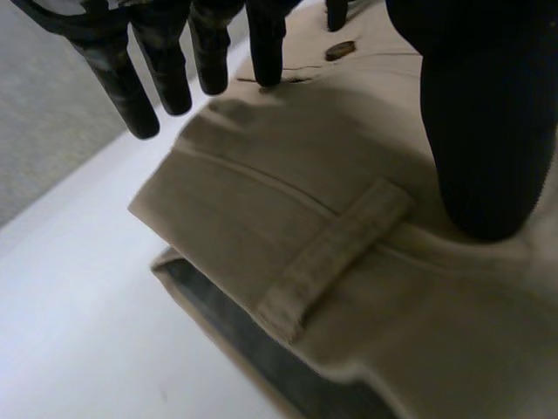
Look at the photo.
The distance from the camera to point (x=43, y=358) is 20.2 centimetres.
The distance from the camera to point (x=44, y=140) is 52.2 centimetres.
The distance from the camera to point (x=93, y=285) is 23.6 centimetres.
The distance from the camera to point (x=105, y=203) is 34.7 centimetres.
